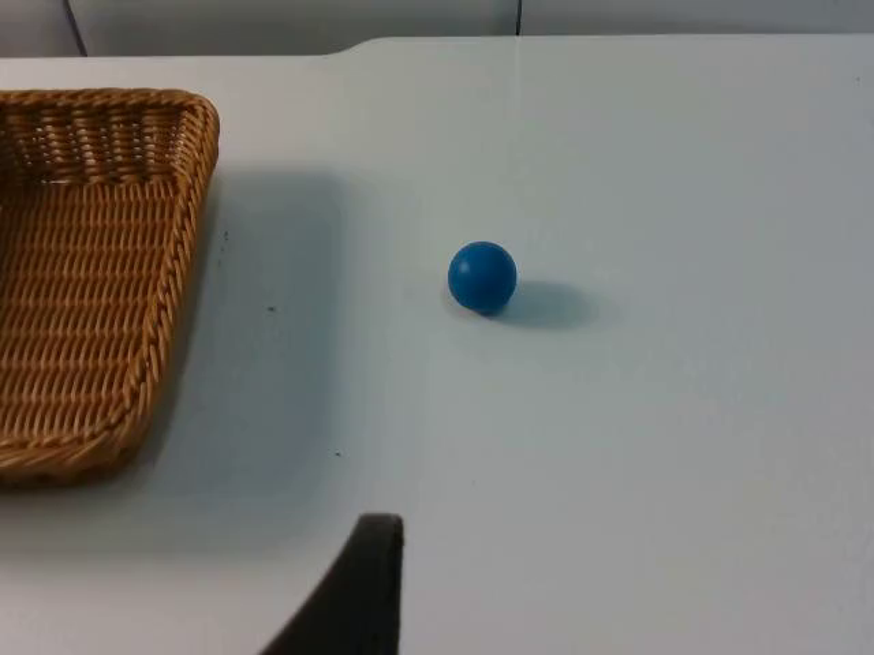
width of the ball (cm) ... 4.2
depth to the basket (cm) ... 52.6
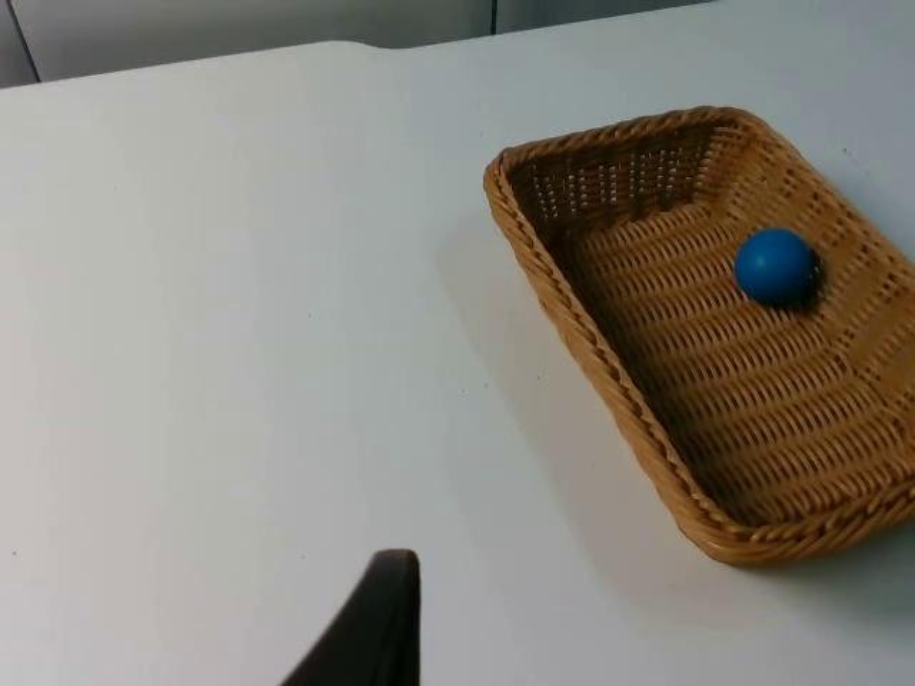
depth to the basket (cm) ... 43.4
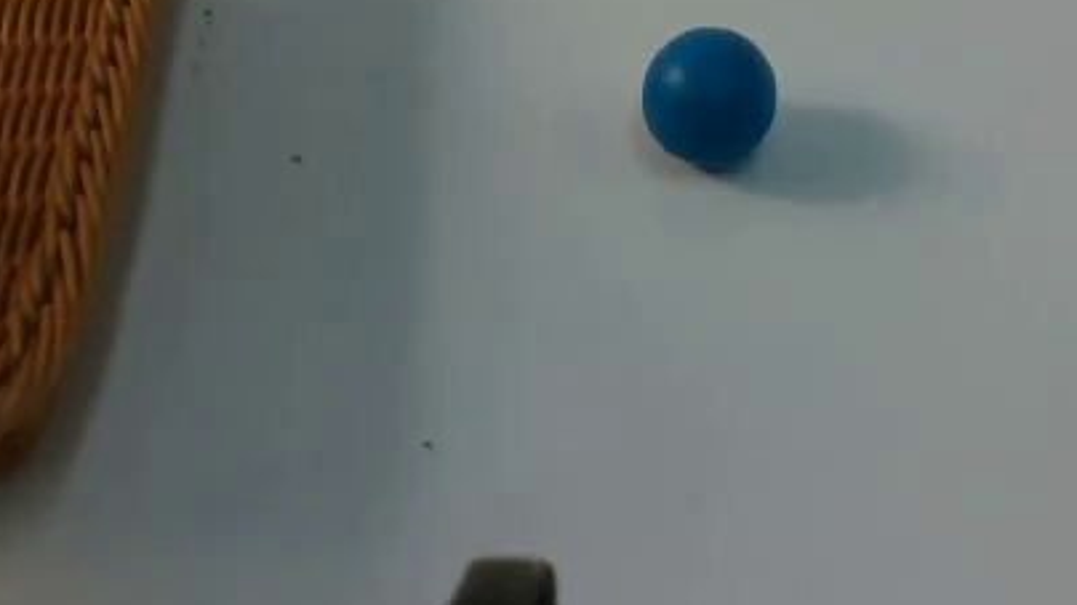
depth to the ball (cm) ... 49.3
